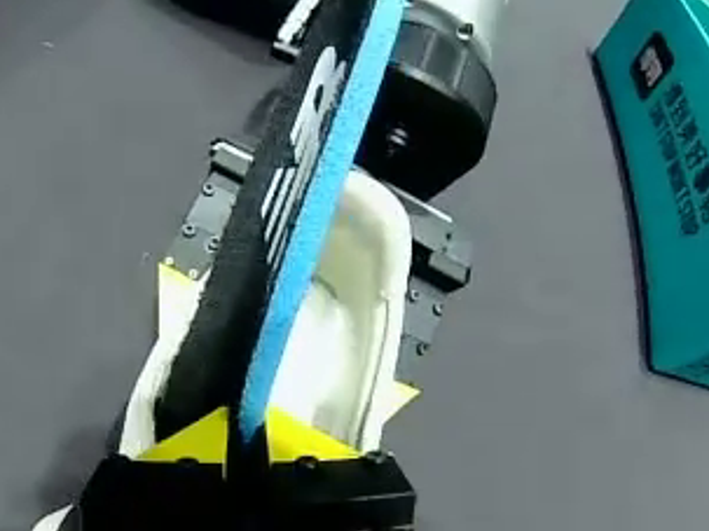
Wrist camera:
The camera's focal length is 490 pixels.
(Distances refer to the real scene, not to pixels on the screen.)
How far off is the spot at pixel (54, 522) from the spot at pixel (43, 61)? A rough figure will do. 297 mm.
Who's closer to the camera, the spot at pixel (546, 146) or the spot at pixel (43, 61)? The spot at pixel (43, 61).
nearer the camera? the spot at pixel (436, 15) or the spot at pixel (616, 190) The spot at pixel (436, 15).
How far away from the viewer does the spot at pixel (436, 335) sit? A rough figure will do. 274 mm.
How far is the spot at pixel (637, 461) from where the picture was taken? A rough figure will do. 279 mm.
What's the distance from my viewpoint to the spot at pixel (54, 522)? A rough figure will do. 168 mm.
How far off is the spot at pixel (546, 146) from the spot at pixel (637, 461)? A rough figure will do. 251 mm.
